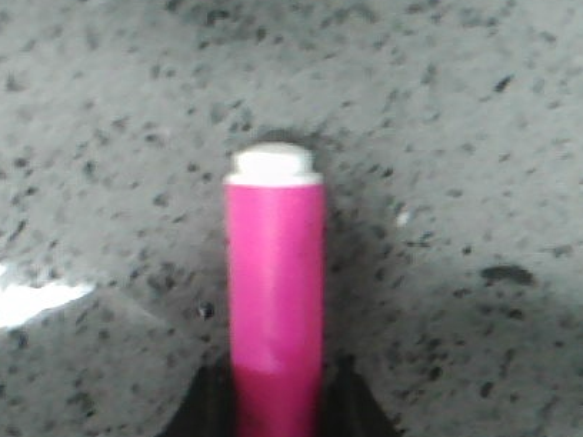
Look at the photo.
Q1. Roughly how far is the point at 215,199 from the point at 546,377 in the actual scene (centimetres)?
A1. 7.0 cm

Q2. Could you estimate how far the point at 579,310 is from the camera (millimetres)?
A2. 130 mm

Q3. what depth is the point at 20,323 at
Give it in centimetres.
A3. 11.8 cm

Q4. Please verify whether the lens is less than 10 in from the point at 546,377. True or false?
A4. true

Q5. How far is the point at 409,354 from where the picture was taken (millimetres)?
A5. 127 mm

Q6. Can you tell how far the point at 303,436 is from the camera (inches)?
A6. 4.4 in

